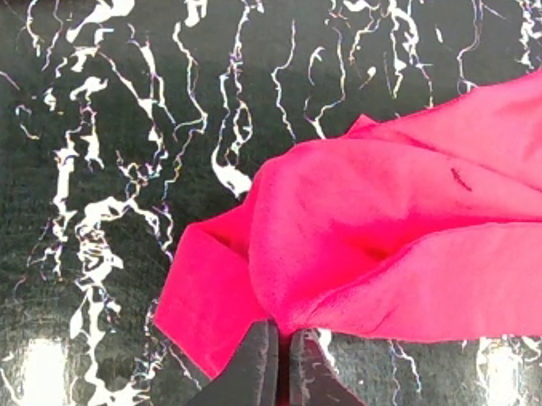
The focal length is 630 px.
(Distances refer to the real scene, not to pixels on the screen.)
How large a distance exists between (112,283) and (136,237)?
1.21 inches

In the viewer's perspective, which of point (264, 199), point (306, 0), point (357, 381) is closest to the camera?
point (357, 381)

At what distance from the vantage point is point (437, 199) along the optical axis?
14.74 inches

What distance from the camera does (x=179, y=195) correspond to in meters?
0.382

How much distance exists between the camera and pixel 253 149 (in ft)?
1.306

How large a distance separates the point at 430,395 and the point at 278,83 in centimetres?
22.1

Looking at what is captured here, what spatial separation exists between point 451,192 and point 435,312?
0.074m

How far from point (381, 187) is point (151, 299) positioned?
5.86 inches

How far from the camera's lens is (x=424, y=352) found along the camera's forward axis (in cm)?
38.4

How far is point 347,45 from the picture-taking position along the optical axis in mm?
427

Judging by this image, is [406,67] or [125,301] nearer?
[125,301]

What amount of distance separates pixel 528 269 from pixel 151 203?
9.36 inches

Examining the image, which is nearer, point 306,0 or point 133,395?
point 133,395

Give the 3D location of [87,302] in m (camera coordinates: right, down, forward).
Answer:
(-0.105, 0.058, 0.358)

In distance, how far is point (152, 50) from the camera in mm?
403

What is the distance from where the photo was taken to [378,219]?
1.165 ft

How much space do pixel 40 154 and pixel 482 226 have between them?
0.266 m

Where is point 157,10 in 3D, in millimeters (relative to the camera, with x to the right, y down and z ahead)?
(-71, -121, 410)

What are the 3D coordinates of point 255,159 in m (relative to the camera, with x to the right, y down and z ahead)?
(-0.010, -0.027, 0.397)

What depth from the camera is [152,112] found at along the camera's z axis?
0.393 meters

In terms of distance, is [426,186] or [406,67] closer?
[426,186]

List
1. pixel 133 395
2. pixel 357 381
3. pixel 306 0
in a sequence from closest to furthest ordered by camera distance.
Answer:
pixel 357 381, pixel 133 395, pixel 306 0

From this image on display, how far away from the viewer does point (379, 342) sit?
38.0cm
